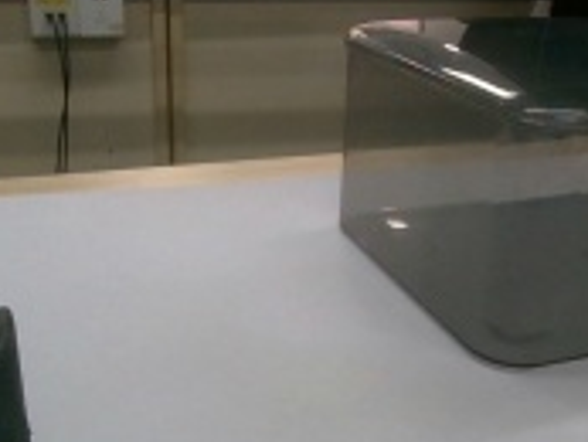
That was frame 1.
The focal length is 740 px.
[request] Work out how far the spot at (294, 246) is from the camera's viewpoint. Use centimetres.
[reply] Roughly 37.2 centimetres
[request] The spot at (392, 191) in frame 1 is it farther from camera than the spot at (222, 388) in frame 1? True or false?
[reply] True
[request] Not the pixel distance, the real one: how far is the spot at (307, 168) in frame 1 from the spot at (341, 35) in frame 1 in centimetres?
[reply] Roughly 117.8 centimetres
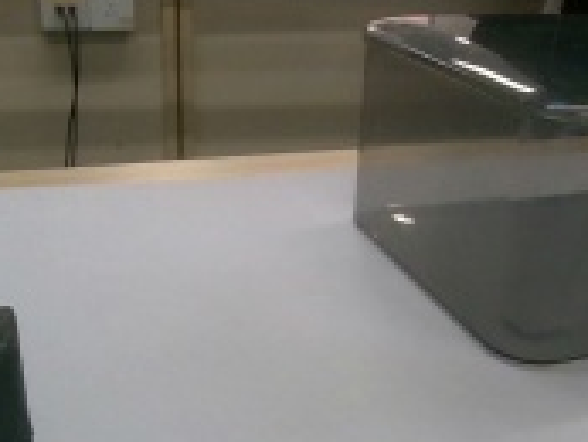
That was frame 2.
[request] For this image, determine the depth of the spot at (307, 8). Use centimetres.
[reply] Roughly 160.1 centimetres
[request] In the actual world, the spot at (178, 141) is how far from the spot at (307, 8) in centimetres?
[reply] Roughly 39.1 centimetres
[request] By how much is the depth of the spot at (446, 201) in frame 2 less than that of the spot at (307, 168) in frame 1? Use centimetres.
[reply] 23.5 centimetres
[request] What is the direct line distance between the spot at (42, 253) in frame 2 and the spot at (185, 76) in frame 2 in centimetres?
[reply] Roughly 125.6 centimetres
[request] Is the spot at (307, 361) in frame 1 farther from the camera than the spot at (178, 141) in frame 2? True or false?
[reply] False
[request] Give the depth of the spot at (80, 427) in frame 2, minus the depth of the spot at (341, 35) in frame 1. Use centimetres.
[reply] -142.6 centimetres
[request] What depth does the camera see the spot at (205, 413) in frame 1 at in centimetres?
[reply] Roughly 24.4 centimetres
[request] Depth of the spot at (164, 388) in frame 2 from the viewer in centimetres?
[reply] Roughly 25.3 centimetres
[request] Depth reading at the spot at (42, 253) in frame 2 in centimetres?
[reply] Roughly 34.5 centimetres
